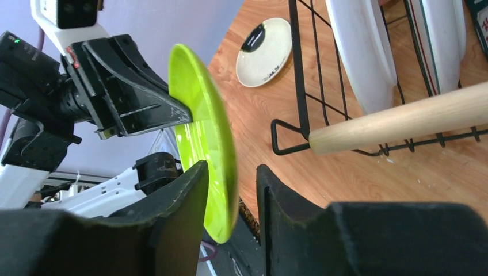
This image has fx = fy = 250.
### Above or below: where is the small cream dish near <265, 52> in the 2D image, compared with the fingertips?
Above

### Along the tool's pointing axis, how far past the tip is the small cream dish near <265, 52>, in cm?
38.9 centimetres

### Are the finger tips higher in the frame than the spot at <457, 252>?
Yes

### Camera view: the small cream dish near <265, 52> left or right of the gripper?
Right

